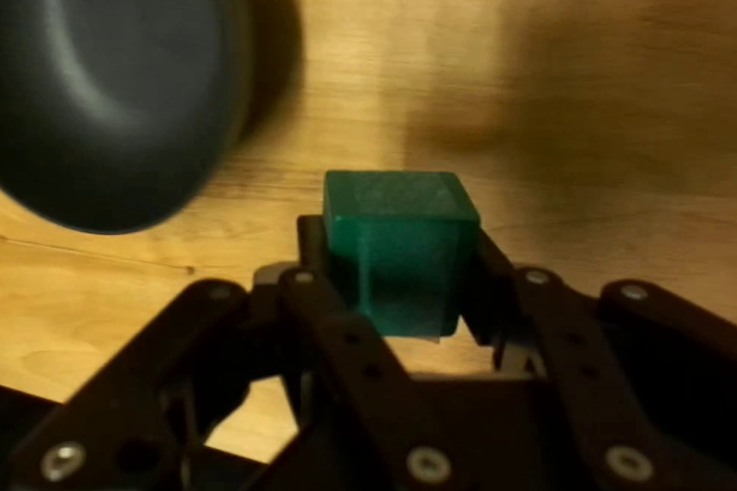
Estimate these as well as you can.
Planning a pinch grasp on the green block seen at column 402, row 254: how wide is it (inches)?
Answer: Just about 1.5in.
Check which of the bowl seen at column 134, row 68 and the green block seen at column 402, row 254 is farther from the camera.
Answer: The bowl is deeper.
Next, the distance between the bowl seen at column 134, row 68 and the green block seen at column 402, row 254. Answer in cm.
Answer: Looks like 21.6cm.
